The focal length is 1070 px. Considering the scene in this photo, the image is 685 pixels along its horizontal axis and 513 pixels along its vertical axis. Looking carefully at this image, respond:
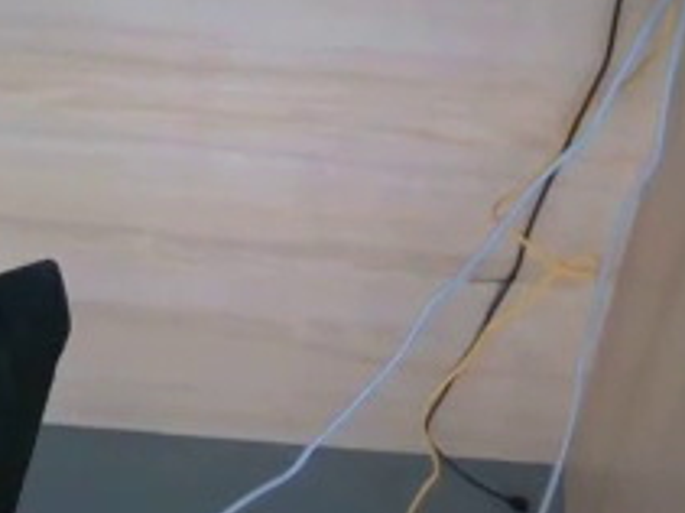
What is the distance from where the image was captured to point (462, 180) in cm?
93.8

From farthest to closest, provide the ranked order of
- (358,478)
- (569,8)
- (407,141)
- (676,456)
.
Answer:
(358,478) → (407,141) → (569,8) → (676,456)

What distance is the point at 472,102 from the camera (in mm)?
887

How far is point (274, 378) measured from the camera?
1.132 metres

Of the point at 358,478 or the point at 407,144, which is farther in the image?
the point at 358,478

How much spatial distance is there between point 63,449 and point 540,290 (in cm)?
54.6

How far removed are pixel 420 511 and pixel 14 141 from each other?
53.3cm

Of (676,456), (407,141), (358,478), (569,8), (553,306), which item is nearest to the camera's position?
(676,456)

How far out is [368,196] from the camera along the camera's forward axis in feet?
3.166

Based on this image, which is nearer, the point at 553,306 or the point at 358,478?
the point at 553,306

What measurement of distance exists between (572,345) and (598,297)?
0.224ft

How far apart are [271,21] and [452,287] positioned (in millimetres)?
300

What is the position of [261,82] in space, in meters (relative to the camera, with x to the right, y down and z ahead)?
(-0.063, -0.136, 0.902)

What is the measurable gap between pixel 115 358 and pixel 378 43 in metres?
0.466

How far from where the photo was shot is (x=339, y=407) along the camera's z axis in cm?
115.2

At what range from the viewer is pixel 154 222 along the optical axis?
101.4 centimetres

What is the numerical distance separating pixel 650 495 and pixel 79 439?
0.644 metres

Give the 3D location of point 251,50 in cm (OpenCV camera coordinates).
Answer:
(-7.0, -15.8, 88.5)

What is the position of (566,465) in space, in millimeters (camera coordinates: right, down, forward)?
(234, 221, 1125)

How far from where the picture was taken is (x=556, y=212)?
939 millimetres

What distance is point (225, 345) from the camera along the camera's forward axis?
1110mm

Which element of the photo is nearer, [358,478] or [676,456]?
[676,456]

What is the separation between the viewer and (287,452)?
46.24 inches
